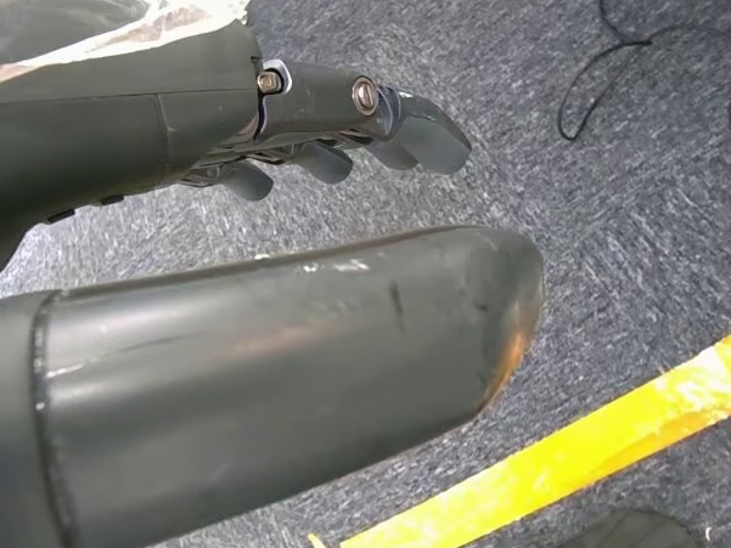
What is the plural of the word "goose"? Geese
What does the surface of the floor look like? It is a carpet with a mottled, speckled texture in lighter and darker shades.
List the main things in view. Robot hand, carpet, yellow strip, thin dark cable
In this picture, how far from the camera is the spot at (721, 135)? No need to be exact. 588 millimetres.
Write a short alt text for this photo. Dark robotic fingers reach out above a grey carpet with a bright yellow strip across one corner.
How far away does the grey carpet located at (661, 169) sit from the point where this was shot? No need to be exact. 604 millimetres.
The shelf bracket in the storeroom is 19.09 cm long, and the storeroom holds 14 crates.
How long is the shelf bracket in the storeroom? 19.09 cm
